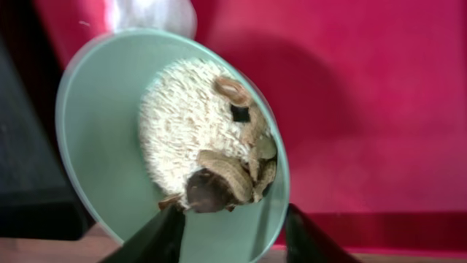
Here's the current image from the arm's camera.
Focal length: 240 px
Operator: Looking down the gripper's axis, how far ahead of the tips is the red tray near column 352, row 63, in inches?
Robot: 1.6 in
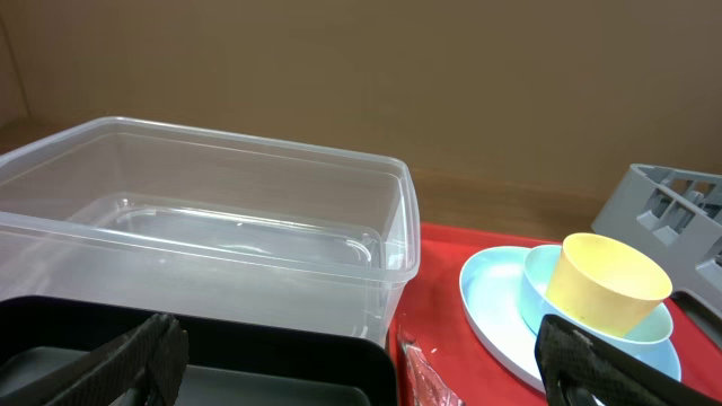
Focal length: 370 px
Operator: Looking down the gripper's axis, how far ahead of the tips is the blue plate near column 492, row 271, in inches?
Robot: 9.9 in
